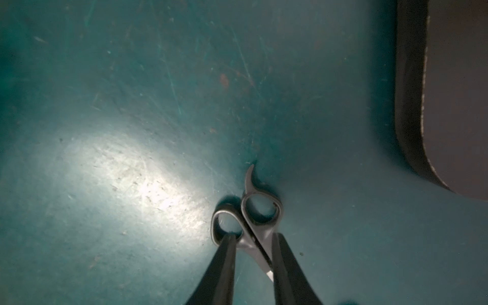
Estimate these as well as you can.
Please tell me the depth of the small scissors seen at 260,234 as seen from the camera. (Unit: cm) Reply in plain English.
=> The small scissors seen at 260,234 sits about 12.3cm away.
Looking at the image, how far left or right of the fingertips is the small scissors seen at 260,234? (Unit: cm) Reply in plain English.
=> Roughly 1.0cm to the right.
